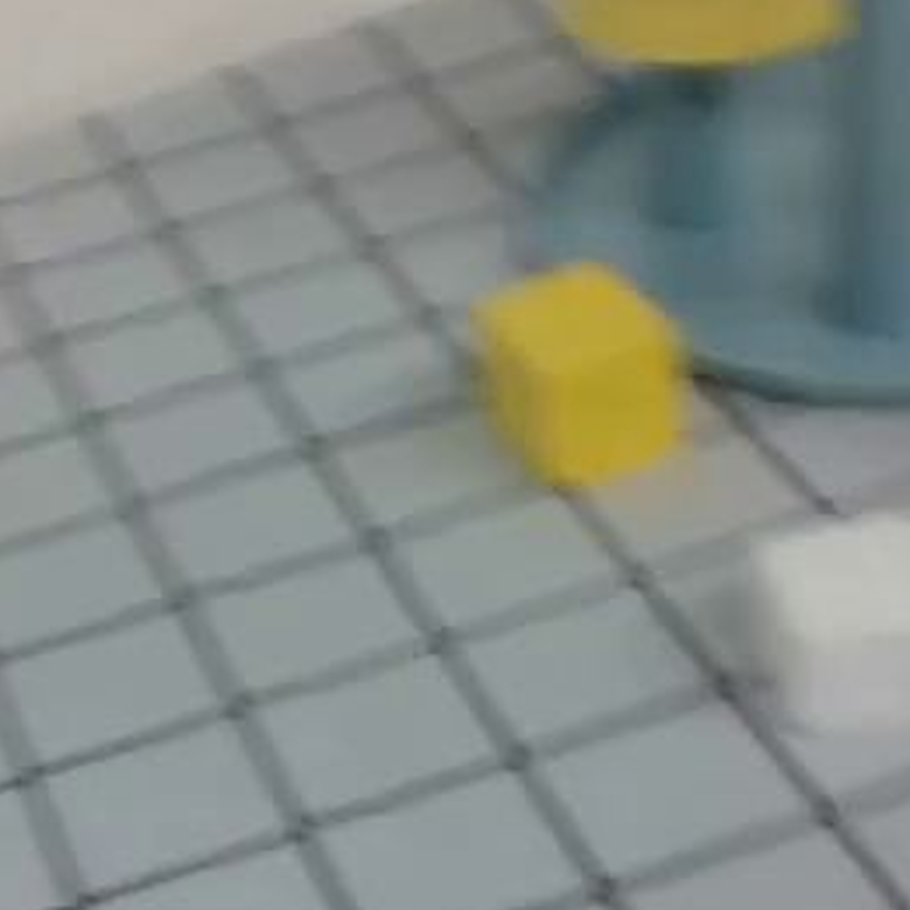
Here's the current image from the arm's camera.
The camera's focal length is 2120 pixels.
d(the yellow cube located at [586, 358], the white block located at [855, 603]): 3.7 inches
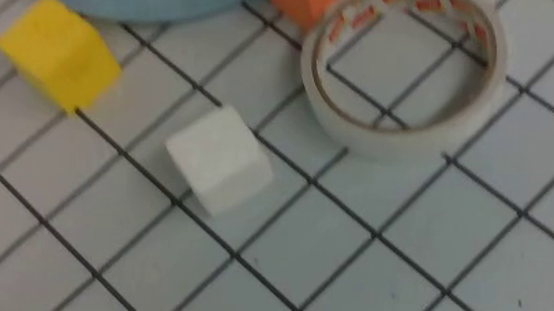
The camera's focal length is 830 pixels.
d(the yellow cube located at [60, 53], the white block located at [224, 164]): 3.8 inches
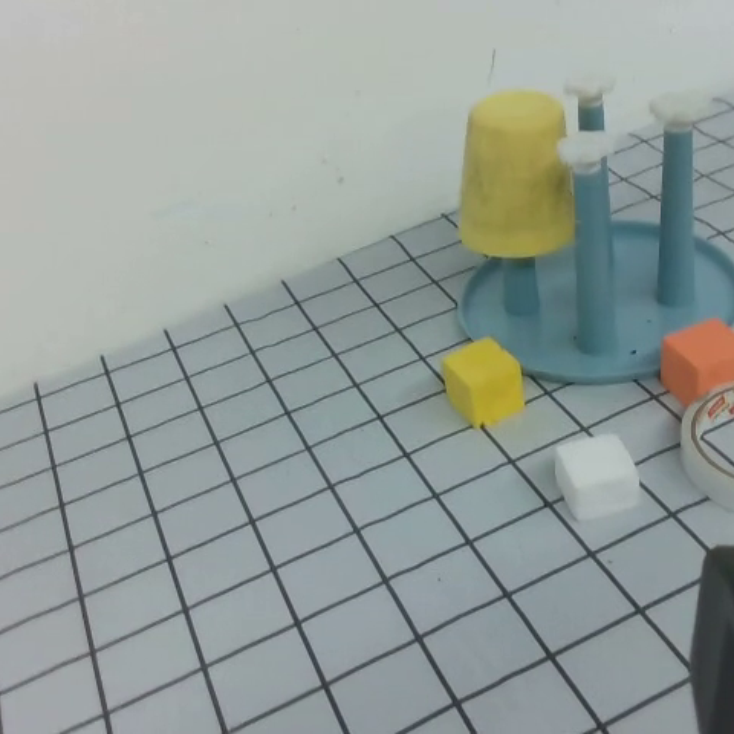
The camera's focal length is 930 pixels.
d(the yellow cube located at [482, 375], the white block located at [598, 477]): 4.0 inches
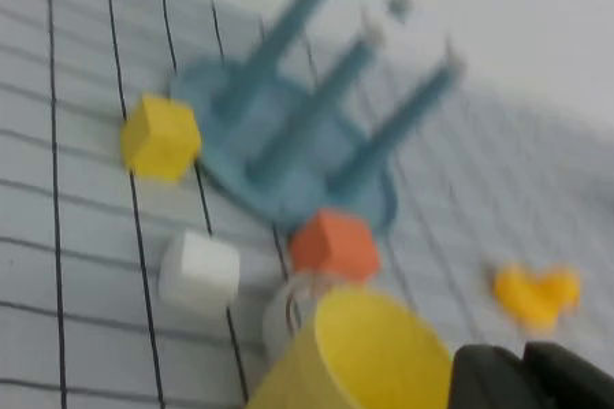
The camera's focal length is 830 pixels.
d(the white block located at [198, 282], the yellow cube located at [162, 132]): 4.0 inches
